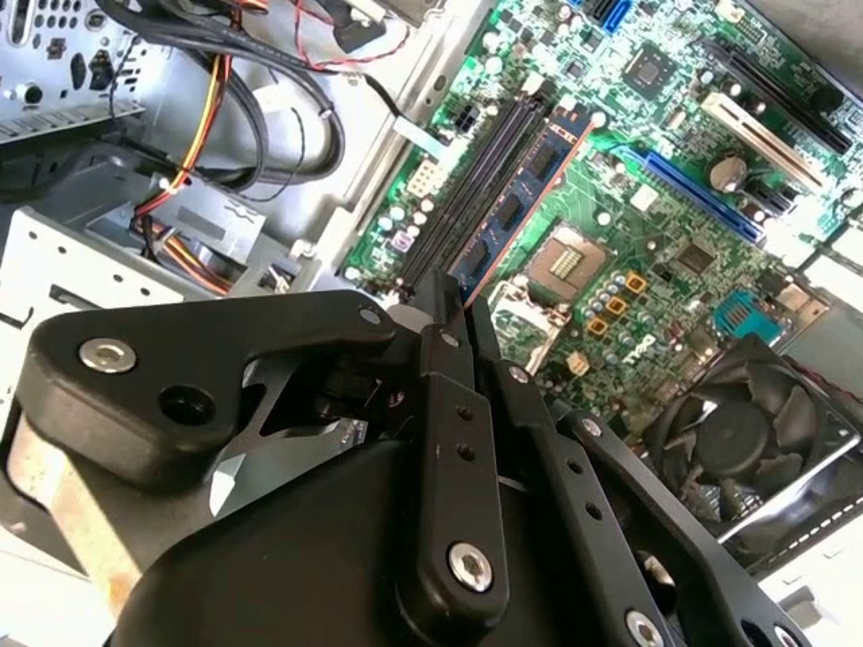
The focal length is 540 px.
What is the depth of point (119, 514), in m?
0.06
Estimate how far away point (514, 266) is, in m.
0.34
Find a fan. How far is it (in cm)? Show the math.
Location: (736, 430)
Edges: (696, 383), (824, 522)
Size in the image = sqrt((824 - 696)**2 + (522 - 383)**2) = 189 px
Real size ~ 9.8 cm
Depth = focal length * real size / size in the image = 540 * 9.8 / 189 = 28.0 cm
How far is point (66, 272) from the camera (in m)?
0.19
